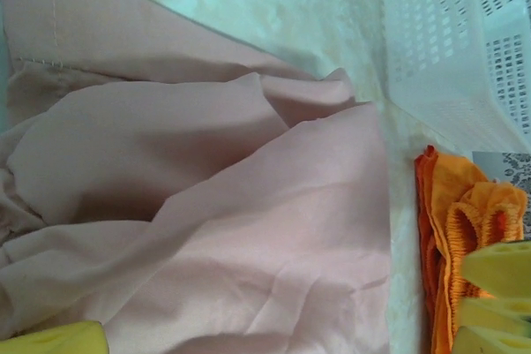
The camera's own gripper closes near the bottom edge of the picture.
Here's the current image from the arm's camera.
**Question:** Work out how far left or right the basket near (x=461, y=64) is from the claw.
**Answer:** That's 15.8 cm to the right.

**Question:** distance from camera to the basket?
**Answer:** Maybe 29.8 cm.

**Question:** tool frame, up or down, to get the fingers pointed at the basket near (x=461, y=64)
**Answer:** Shift up.

